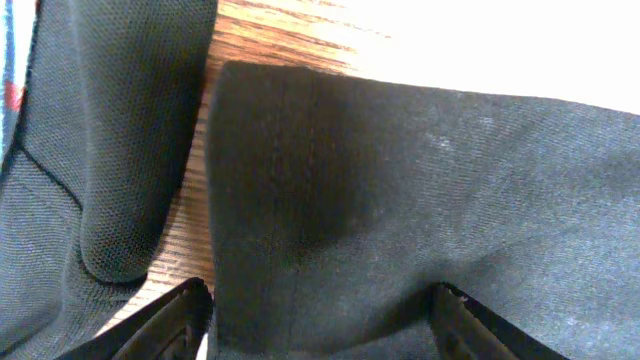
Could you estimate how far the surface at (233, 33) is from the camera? 8.1 centimetres
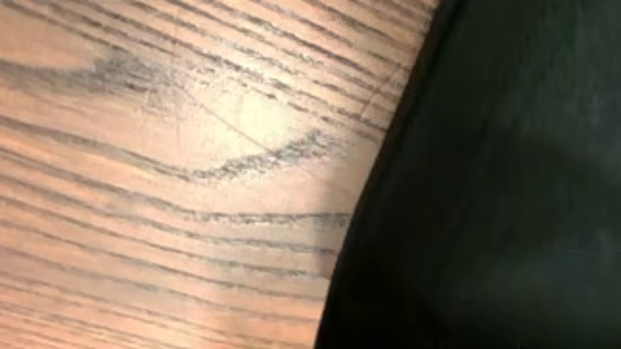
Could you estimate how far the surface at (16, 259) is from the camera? 15.8 centimetres
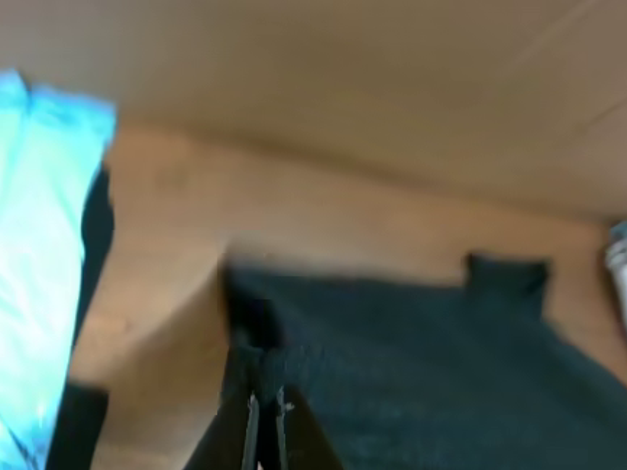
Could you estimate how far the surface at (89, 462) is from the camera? 43.3 centimetres
